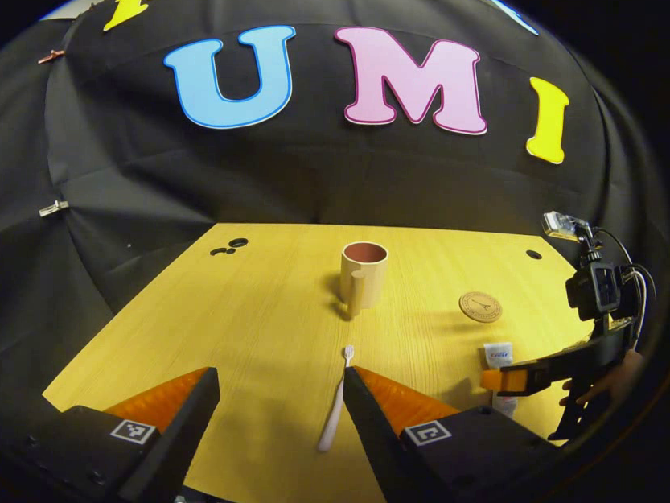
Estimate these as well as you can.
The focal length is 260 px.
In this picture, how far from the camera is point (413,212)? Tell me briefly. Somewhere near 26.7in.
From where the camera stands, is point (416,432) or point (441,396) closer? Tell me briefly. Going with point (416,432).
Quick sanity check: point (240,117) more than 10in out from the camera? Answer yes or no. yes
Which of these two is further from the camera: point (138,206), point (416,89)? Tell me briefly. Point (138,206) is further away.
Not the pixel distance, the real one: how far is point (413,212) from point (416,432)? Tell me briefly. Around 26.1in.
